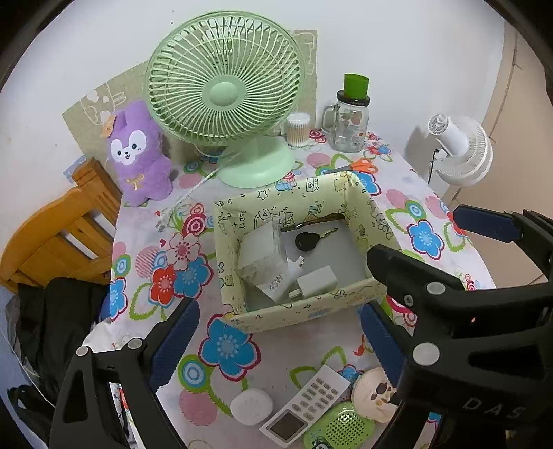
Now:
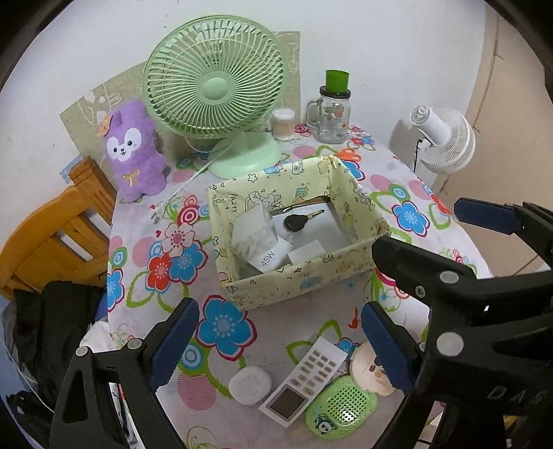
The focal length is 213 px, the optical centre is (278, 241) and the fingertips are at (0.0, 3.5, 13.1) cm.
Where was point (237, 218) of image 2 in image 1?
[245, 235]
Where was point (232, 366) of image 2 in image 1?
[235, 387]
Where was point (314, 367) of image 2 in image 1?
[316, 394]
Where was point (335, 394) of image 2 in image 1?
[335, 419]
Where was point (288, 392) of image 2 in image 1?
[289, 416]
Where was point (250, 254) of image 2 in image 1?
[258, 278]
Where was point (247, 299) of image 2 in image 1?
[252, 327]
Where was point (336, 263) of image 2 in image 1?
[347, 298]
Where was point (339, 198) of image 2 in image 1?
[354, 218]
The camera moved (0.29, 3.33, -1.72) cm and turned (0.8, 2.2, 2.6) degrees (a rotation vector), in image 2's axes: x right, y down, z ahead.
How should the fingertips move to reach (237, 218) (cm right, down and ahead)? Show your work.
Same point in image 1: (245, 235)
Lens distortion: small
With the camera's turn undone = (245, 235) rotated by (-0.8, -2.2, -2.6) degrees = (236, 240)
Disparity in y = 240 - 218 = 22 px
Pixels from centre = 240 - 241 = -1 px
Depth = (focal length * move down - pixels from centre * move ahead) / disparity = (213 * 3.33 - (-1) * (-1.72)) / 22 = (709.29 - 1.72) / 22 = 707.57 / 22 = 32.2 cm
Right of the camera = (x - centre x) * depth / focal length = (237 - 278) * 32.2 / 213 = -6.2 cm
Down from the camera = (y - centre y) * depth / focal length = (218 - 241) * 32.2 / 213 = -3.5 cm
From the fingertips = (right, down, depth) - fingertips = (-6.2, -3.5, 32.2) - (0.0, 3.5, 13.1) = (-6.2, -7.0, 19.1) cm
Between the fingers? no
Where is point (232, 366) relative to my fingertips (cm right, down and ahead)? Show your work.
Same point in image 1: (235, 387)
Lens distortion: too large to triangulate
Estimated depth ≈ 23.9 cm
Right of the camera ≈ -6.0 cm
Down from the camera ≈ 16.5 cm
From the fingertips = (right, down, depth) - fingertips = (-6.0, 16.5, 23.9) - (0.0, 3.5, 13.1) = (-6.0, 13.0, 10.8) cm
Between the fingers? no
